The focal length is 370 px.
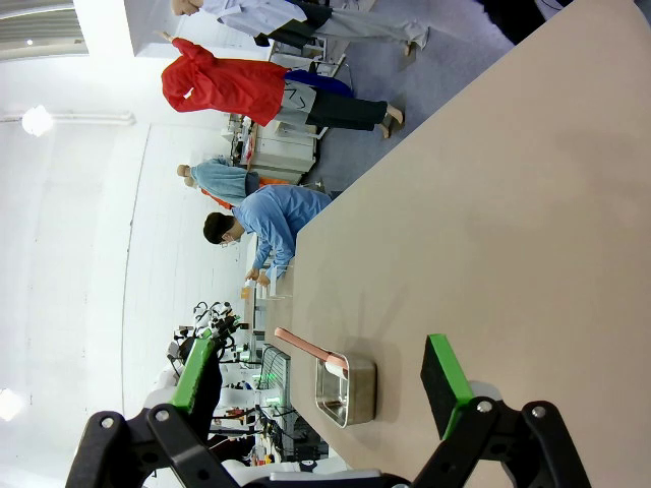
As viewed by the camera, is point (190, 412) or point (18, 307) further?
point (18, 307)

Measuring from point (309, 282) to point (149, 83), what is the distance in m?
3.45

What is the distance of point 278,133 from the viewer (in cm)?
392.1

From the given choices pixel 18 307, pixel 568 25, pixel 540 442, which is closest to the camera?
pixel 540 442

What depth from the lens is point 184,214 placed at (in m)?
4.02

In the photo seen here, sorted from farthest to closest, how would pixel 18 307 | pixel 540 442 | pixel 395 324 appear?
pixel 18 307 > pixel 395 324 > pixel 540 442

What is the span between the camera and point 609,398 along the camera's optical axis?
20.8 centimetres

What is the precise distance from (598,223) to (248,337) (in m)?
4.33

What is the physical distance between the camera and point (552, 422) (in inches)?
3.24

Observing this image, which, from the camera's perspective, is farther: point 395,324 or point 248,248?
point 248,248

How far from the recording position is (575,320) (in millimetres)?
258

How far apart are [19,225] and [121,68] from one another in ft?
7.03

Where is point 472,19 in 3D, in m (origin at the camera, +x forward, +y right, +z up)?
(1.596, 0.777, 1.231)

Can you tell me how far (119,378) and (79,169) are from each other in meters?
2.44

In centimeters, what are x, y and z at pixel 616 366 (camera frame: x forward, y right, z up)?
(20.9, 22.0, -8.8)

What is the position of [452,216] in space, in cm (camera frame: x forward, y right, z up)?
(45.1, 15.9, 4.4)

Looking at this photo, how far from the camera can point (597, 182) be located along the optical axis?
0.25m

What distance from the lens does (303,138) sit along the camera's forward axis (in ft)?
13.20

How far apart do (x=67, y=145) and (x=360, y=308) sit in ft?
14.68

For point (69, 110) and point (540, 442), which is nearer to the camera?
point (540, 442)

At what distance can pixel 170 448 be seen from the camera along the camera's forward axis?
0.257 feet

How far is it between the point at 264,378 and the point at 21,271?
10.116ft

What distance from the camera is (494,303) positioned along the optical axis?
35.9 cm
